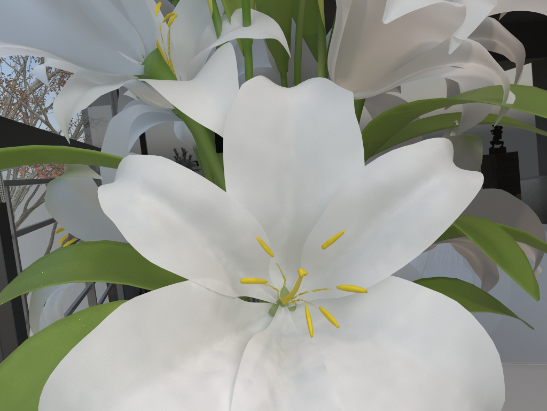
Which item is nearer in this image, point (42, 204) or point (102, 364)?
point (102, 364)

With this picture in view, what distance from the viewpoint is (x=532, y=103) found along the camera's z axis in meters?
0.24

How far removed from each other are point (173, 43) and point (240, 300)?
20 cm

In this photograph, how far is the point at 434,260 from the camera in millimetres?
2396

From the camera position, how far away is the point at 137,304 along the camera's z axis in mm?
198

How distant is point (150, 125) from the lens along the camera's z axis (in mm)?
451

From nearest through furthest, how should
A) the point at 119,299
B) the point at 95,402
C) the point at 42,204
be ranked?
the point at 95,402, the point at 42,204, the point at 119,299

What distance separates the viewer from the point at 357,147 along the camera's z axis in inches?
9.2

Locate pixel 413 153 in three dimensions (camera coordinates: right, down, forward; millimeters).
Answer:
(65, -22, 221)

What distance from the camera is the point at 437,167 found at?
0.22 metres

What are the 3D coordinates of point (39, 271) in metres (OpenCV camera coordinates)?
(-0.15, 0.05, 0.31)

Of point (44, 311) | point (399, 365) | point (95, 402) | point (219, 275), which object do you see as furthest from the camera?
point (44, 311)

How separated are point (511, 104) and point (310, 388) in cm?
17

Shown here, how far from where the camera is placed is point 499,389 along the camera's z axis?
21cm

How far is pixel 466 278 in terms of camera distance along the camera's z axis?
224cm

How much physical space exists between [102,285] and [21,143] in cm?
149

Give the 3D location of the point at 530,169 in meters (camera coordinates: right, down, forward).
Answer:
(2.27, -0.28, 4.19)

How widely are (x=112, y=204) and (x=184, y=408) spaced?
0.09 m

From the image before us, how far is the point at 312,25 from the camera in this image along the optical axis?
1.32 feet

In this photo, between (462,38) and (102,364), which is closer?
(102,364)

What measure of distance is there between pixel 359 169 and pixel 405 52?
7 centimetres

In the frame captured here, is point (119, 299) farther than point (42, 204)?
Yes

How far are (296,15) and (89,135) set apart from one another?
4088mm
